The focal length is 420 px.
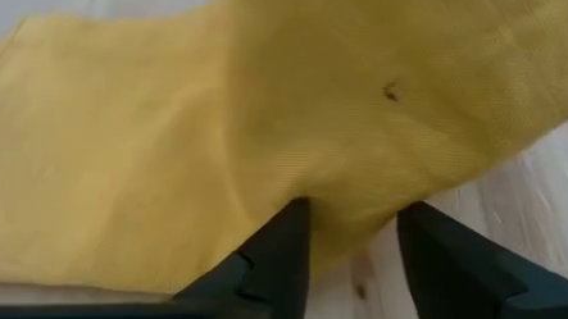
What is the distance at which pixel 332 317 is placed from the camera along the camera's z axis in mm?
131

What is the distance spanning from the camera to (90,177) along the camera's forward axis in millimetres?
149

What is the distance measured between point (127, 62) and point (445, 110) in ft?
0.46

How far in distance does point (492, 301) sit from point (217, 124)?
12.1cm

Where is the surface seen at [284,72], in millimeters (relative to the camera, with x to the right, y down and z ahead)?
(0, -21, 101)

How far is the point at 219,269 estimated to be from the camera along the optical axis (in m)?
0.07

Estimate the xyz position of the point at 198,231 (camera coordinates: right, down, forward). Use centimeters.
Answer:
(-2.8, 2.3, 13.9)

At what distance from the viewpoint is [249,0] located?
9.9cm

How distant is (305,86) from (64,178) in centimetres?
9.8

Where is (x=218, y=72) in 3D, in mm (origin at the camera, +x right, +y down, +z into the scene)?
(-27, -37, 175)

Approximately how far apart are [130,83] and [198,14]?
2.06 inches

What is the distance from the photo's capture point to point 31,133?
15.9 centimetres

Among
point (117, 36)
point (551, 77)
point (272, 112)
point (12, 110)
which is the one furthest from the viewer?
point (117, 36)

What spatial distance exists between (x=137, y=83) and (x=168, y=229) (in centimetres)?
6.7

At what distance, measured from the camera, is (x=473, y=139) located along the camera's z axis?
86mm

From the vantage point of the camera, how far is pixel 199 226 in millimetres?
140

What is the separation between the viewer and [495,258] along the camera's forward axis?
0.07 meters

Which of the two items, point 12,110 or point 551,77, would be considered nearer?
point 551,77

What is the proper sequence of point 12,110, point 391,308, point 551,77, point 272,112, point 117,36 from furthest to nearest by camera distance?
point 117,36 → point 12,110 → point 391,308 → point 272,112 → point 551,77

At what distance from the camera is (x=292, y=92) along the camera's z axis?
10.2cm

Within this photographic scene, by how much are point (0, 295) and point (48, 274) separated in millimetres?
16

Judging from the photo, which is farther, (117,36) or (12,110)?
(117,36)

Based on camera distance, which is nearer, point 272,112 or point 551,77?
point 551,77
